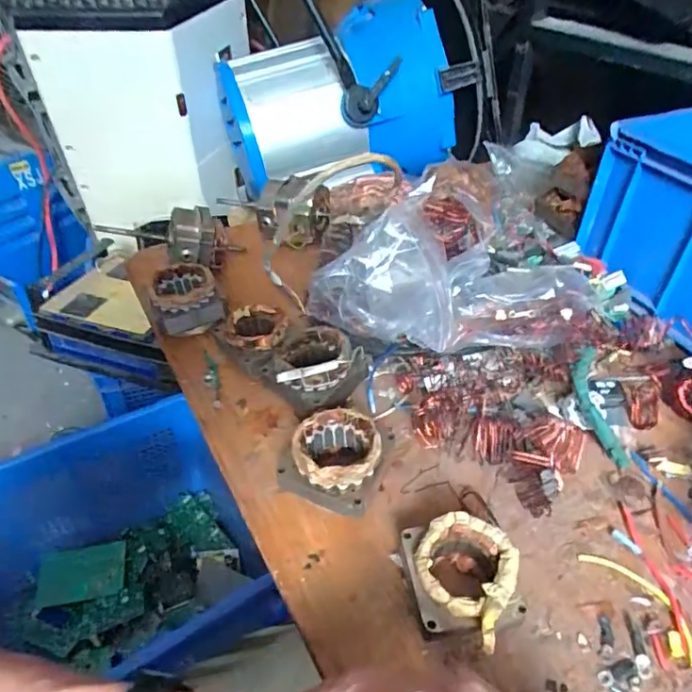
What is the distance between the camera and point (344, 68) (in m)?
0.91

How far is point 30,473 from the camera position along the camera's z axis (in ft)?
3.11

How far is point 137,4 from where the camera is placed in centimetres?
102.2

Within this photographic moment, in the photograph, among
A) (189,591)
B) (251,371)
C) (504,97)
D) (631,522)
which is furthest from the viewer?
(504,97)

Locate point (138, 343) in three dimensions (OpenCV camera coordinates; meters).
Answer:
(-0.398, -0.005, 1.031)

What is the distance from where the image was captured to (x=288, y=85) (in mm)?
1018

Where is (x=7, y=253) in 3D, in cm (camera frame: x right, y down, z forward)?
(-94.9, -26.0, 150.7)

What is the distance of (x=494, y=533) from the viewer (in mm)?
381

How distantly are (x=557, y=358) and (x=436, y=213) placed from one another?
0.23 meters

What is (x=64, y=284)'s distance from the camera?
1.15 meters

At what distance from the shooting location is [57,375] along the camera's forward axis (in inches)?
63.75

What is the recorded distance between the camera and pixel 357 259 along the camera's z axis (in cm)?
56.1

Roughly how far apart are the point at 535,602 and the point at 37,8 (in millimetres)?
1255

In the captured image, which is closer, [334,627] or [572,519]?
[334,627]

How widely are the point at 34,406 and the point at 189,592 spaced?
0.93m

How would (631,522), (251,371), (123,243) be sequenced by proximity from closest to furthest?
(631,522) < (251,371) < (123,243)

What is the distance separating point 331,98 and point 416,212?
1.537ft

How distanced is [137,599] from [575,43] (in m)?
1.34

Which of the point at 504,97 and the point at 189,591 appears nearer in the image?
the point at 189,591

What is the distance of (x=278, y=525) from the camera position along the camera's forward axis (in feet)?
1.47

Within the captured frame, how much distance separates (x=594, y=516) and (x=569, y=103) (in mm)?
954

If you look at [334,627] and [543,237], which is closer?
[334,627]

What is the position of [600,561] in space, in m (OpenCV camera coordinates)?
(0.199, 0.169, 0.422)
